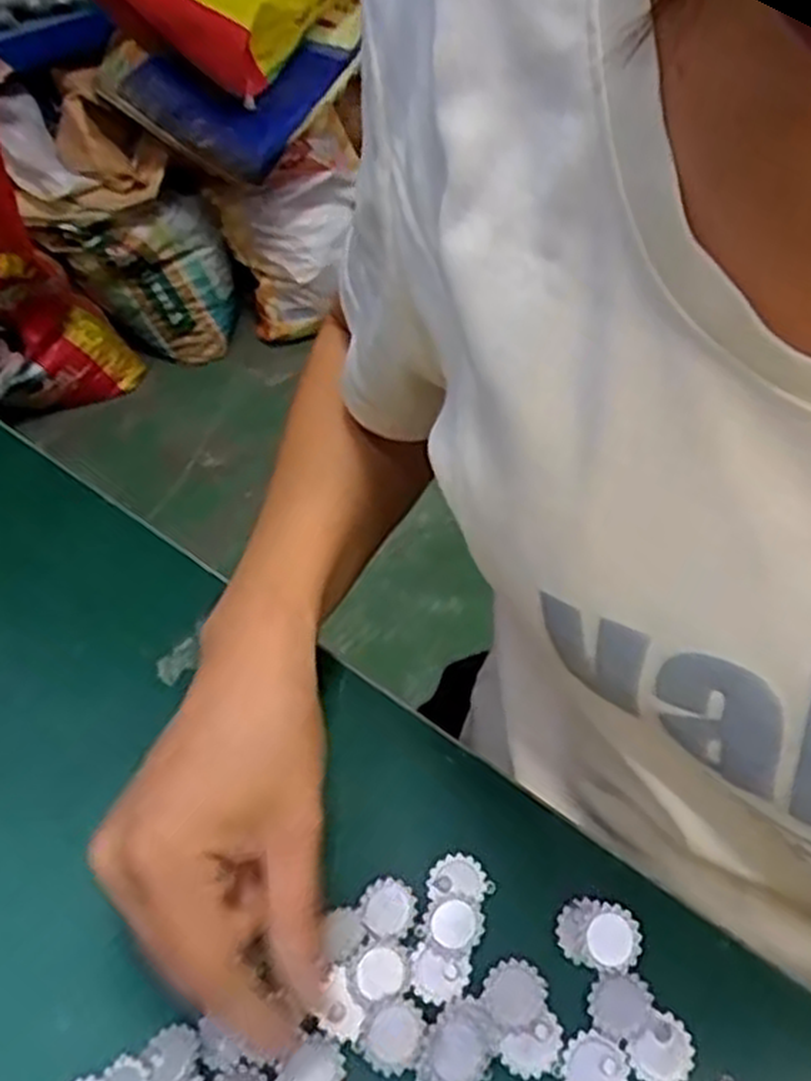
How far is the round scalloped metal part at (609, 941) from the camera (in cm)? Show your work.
Opposite edges: (607, 903), (607, 971)
True span ≈ 2.3 cm
Span in the image = 971 - 903 = 68 px
Focal length ≈ 880 px
Distance = focal length · true span / span in the image = 880 · 2.3 / 68 = 29.8 cm
